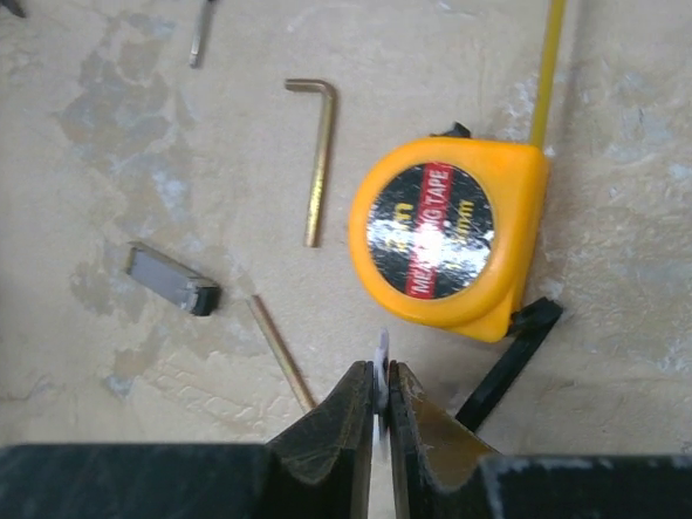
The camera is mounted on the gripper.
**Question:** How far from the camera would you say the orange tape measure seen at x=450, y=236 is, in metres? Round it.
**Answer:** Approx. 0.15 m

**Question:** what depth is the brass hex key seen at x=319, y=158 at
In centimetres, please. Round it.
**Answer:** Approx. 19 cm

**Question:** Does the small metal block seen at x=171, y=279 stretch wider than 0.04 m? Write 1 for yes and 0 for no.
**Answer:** 0

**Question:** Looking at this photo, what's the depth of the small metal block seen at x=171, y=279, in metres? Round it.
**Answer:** Approx. 0.22 m

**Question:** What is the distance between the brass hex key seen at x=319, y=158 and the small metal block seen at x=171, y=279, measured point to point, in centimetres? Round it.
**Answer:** Approx. 9 cm

